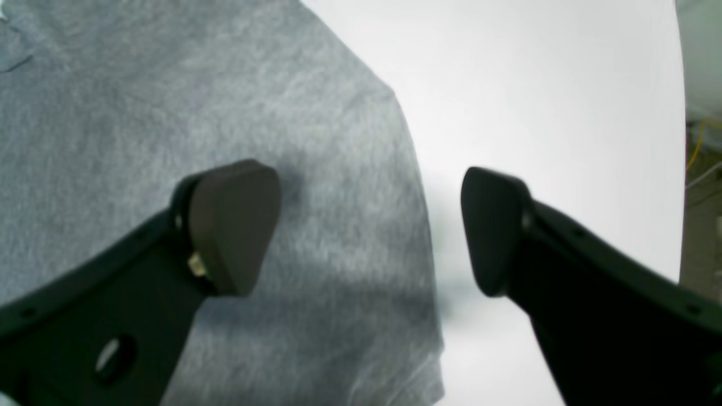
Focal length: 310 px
Of point x=157, y=45 and point x=597, y=241, the camera is farther from point x=157, y=45.
Point x=585, y=38 and point x=597, y=241 sit about twenty-one centimetres from each other.
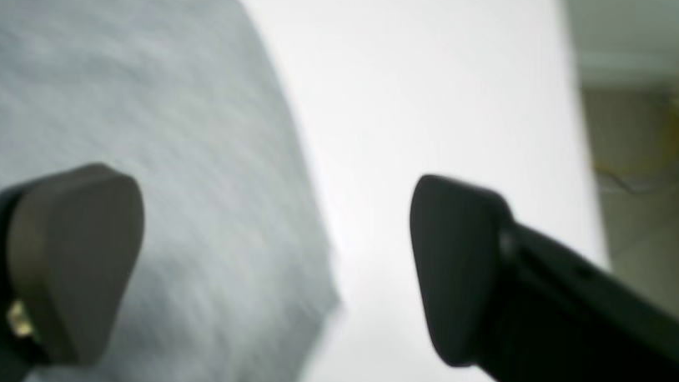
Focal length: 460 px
Of point x=74, y=24 and point x=82, y=186, the camera is farther from point x=74, y=24.
Point x=548, y=3 and point x=74, y=24 sit about twenty-nine centimetres from each other.
